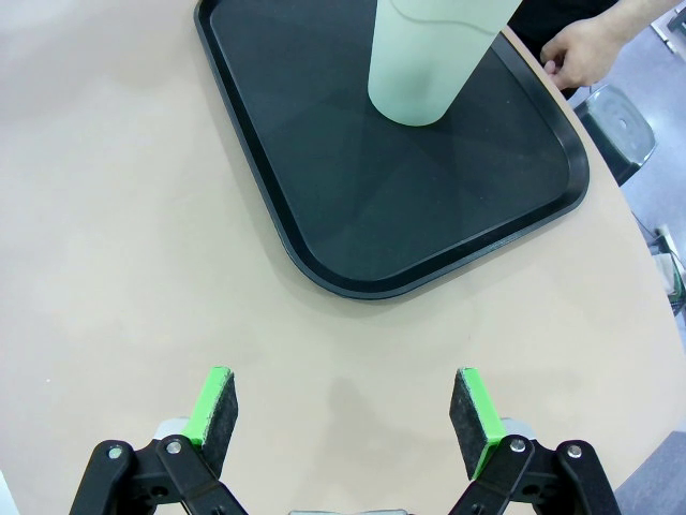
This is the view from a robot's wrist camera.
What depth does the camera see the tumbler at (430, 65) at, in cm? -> Roughly 21.2 centimeters from the viewpoint.
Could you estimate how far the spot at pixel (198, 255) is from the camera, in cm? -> The spot at pixel (198, 255) sits about 25.3 centimeters away.
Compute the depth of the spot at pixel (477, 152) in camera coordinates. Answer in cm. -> The camera is 28.5 centimeters from the spot at pixel (477, 152).
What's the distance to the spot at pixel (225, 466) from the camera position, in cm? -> That's 22.3 centimeters.
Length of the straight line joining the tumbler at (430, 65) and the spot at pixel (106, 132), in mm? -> About 259 millimeters.
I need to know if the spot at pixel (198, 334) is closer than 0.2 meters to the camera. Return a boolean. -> false
